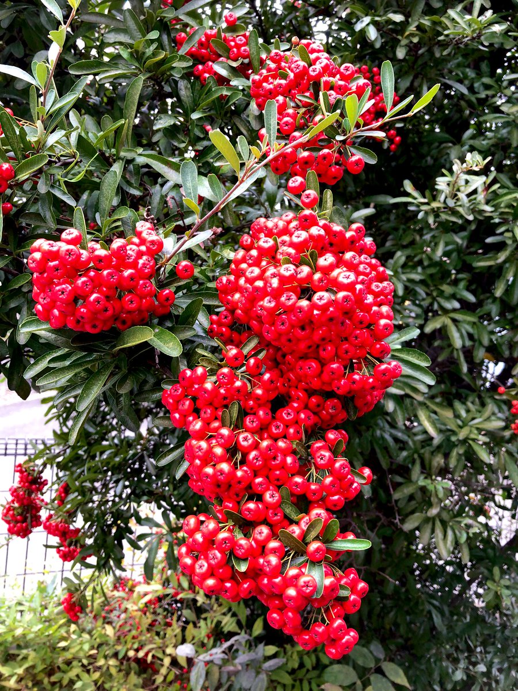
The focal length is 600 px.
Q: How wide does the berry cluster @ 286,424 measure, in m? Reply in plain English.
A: The berry cluster @ 286,424 has a width of 0.078 meters.
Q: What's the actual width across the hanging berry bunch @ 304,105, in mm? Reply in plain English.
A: A gripper closing on the hanging berry bunch @ 304,105 needs an opening of about 65 millimeters.
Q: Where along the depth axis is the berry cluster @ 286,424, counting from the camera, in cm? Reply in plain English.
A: The berry cluster @ 286,424 appears at a camera distance of 24.1 centimeters.
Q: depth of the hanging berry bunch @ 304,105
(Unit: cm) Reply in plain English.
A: The camera sees the hanging berry bunch @ 304,105 at a depth of 27.5 centimeters.
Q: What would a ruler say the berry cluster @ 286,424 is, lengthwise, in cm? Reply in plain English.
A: From one end to the other, the berry cluster @ 286,424 is roughly 16.3 centimeters.
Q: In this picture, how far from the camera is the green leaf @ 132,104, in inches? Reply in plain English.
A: From the viewpoint of this photo, the green leaf @ 132,104 is 11.0 inches away.
